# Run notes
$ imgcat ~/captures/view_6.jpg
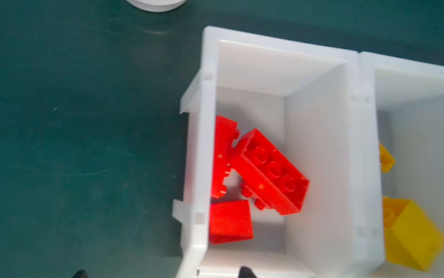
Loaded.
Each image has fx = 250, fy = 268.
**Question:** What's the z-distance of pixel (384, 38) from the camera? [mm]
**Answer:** 342 mm

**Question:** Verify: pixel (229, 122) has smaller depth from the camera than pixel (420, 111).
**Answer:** Yes

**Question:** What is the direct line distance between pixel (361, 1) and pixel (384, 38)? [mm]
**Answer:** 48 mm

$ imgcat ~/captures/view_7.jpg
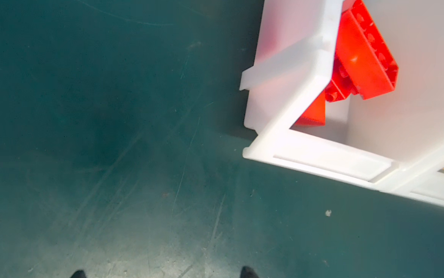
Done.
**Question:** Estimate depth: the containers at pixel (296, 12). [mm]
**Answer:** 171 mm

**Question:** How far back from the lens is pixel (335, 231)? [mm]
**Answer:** 250 mm

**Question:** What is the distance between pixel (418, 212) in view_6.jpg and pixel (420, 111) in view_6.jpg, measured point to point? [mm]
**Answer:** 102 mm

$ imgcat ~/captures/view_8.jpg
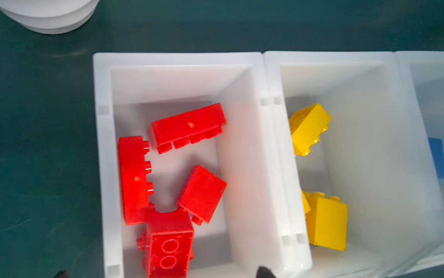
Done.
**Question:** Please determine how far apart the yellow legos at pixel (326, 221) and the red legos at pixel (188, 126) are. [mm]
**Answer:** 143 mm

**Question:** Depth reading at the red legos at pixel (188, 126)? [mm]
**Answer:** 214 mm

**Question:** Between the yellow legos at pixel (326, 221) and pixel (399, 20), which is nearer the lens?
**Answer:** The yellow legos at pixel (326, 221)

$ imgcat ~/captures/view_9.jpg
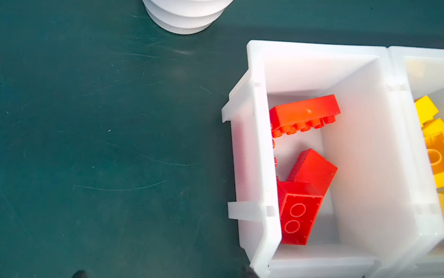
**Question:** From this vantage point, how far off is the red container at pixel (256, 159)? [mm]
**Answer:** 196 mm

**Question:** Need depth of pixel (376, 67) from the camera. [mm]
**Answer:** 247 mm

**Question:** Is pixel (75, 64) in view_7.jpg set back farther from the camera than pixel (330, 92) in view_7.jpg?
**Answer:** No

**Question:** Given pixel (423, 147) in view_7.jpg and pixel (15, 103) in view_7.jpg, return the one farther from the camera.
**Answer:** Pixel (423, 147) in view_7.jpg

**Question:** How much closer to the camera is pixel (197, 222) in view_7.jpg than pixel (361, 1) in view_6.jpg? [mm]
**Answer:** 147 mm

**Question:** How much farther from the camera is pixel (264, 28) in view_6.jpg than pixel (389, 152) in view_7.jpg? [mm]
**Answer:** 68 mm

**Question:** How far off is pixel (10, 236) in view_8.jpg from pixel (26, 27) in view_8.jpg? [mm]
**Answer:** 170 mm

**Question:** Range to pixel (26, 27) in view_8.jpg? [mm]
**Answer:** 196 mm

